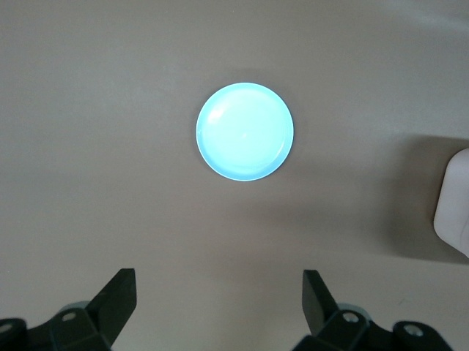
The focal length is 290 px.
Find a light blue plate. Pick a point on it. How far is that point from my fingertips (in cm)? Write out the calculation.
Where the fingertips would meet: at (219, 285), depth ~ 16.4 cm
Light blue plate: at (245, 123), depth ~ 55.0 cm
Ahead = object depth - fingertip depth = 55.0 - 16.4 = 38.6 cm
Right of the fingertips ~ 2.6 cm
Down from the fingertips ~ -16.8 cm
Total distance = sqrt(ahead**2 + right**2 + down**2) = sqrt(38.6**2 + 2.6**2 + (-16.8)**2) = 42.2 cm
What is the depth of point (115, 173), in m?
0.576
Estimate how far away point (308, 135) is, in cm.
56.0
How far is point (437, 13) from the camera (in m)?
0.519
